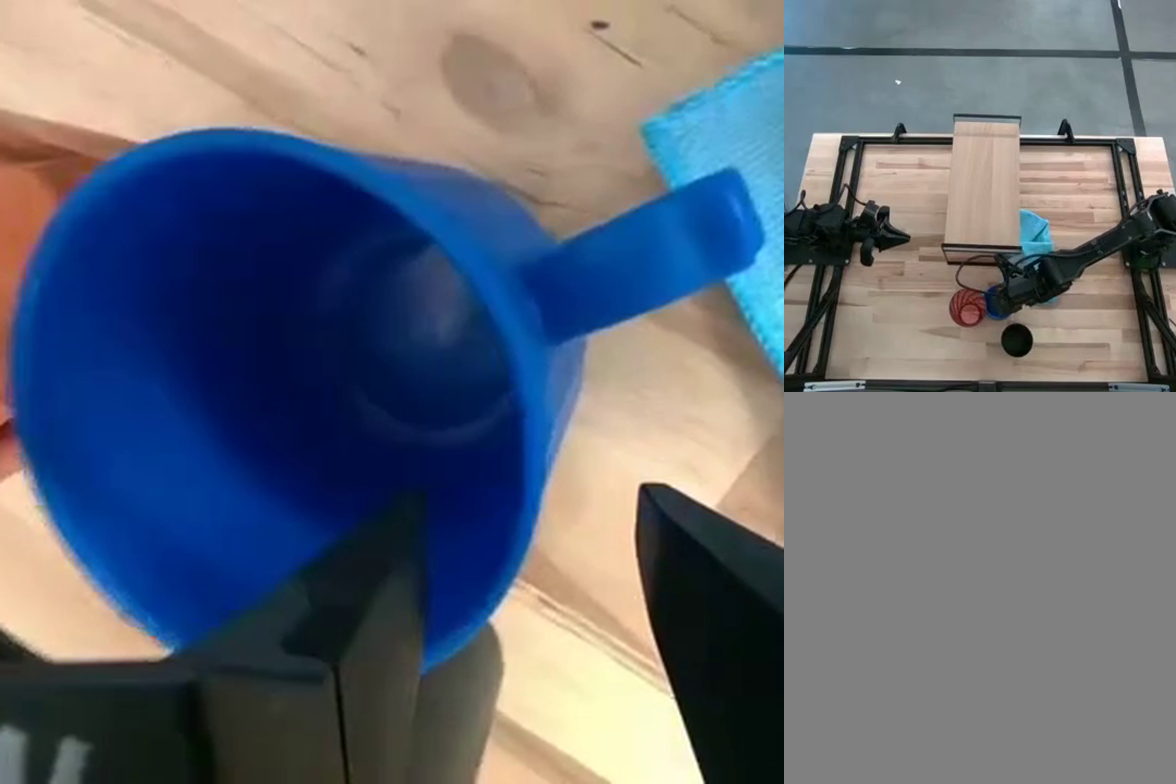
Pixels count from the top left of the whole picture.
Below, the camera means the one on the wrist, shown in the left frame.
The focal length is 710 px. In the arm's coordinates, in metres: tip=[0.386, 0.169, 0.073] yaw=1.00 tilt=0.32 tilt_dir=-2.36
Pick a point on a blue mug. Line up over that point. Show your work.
Blue mug: pixel (277, 380)
Spot straight below the gripper: (543, 513)
Offset right in the picture ≈ -0.074 m
Offset up in the picture ≈ 0.004 m
Picture right, in the arm's axes = (cos(yaw), sin(yaw)) = (cos(1.00), sin(1.00)) = (0.540, 0.841)
Picture up, in the arm's axes = (-sin(yaw), cos(yaw)) = (-0.841, 0.540)
Move = offset right × picture right + offset up × picture up = -0.074 × (0.540, 0.841) + 0.004 × (-0.841, 0.540) = (-0.043, -0.060) m
Goal = tip + move = (0.386, 0.169) + (-0.043, -0.060) = (0.343, 0.109) m
Length of the move = √((-0.043)² + (-0.060)²) = 0.074 m
Lined up already (within 0.02 m)? 0.074 ≥ 0.02, so no
